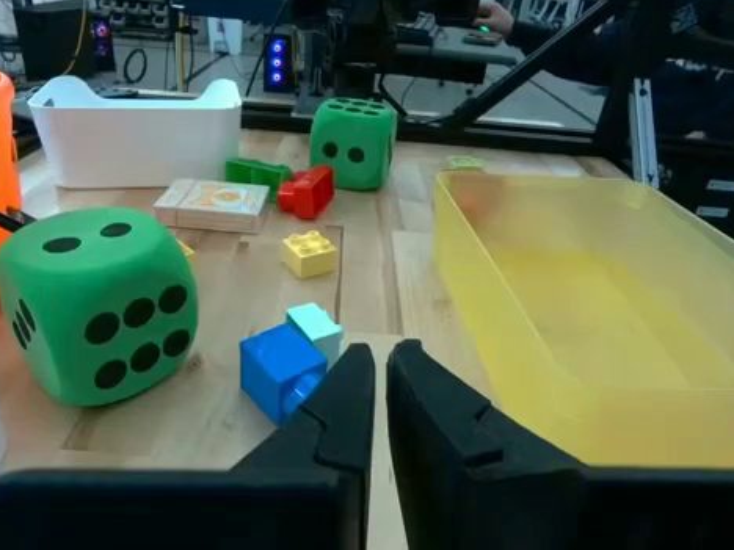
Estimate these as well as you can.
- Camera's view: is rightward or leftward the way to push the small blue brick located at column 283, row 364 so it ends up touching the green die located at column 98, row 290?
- leftward
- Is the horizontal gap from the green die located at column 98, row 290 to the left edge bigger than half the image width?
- no
